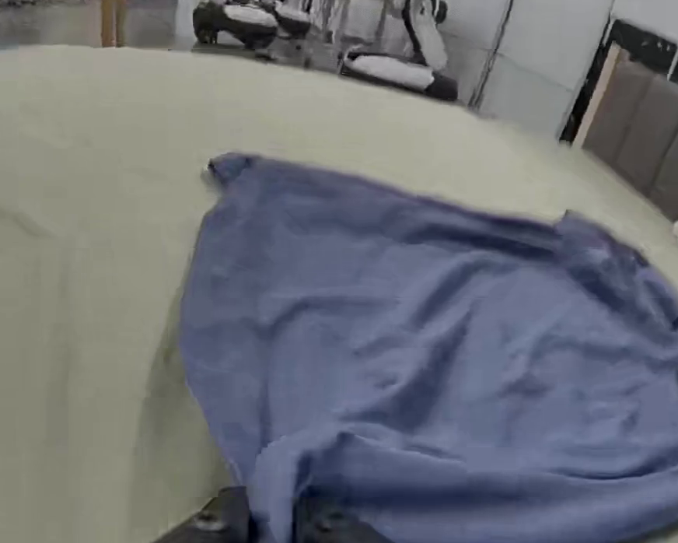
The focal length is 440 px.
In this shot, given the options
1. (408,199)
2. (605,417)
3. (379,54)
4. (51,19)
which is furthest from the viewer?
(51,19)

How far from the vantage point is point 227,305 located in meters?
0.27

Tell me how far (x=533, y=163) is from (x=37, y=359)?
94.3cm

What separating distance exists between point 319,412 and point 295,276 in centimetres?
11.7

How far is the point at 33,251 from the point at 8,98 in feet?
1.37

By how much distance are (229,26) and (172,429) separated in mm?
3721

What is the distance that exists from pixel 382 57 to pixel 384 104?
6.030 ft

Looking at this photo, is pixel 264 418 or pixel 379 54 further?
pixel 379 54

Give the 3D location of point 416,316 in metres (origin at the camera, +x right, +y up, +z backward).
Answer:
(0.055, -0.031, -0.311)

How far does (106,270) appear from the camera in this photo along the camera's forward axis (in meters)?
0.27

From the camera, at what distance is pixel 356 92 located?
938mm

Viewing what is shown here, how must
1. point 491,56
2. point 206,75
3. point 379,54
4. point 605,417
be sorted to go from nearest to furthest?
point 605,417 < point 206,75 < point 379,54 < point 491,56

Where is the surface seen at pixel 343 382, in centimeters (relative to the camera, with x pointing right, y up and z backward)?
(0.3, -6.3, -24.7)

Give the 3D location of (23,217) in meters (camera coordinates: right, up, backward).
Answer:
(-0.244, 0.047, -0.284)

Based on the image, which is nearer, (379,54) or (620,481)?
(620,481)

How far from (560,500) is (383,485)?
0.10m

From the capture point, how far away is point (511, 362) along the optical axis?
0.30 metres

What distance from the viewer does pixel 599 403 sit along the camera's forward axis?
0.959 feet

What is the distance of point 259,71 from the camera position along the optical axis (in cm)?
88.0

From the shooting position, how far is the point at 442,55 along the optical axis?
8.315 ft

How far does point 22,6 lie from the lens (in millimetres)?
4392

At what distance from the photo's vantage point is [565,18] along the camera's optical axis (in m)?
2.47

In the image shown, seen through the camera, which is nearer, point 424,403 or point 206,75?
point 424,403
